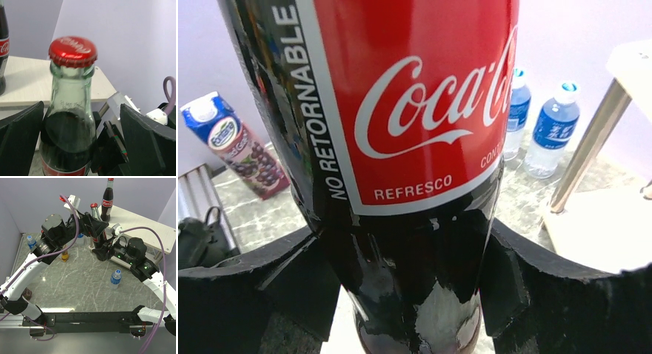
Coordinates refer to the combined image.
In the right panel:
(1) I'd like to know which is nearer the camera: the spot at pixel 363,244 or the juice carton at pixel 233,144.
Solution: The closer one is the spot at pixel 363,244.
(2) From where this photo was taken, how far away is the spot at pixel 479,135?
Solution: That's 6.6 cm.
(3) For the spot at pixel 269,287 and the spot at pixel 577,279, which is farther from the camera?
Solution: The spot at pixel 269,287 is the more distant one.
